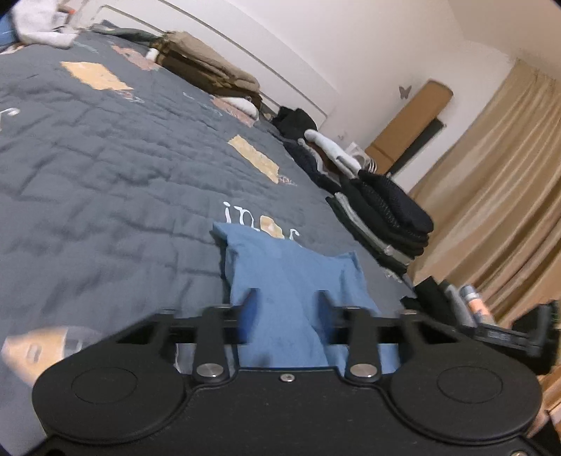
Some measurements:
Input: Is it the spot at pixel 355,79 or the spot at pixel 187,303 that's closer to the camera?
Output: The spot at pixel 187,303.
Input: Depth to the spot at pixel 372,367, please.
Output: 6.1 cm.
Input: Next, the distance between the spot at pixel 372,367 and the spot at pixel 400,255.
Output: 83.2 cm.
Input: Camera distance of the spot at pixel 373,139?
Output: 213.6 cm.
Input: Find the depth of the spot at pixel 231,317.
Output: 9.4 cm.
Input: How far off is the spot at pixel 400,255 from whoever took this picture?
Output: 81.2 cm.
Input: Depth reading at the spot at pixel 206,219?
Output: 34.5 cm.
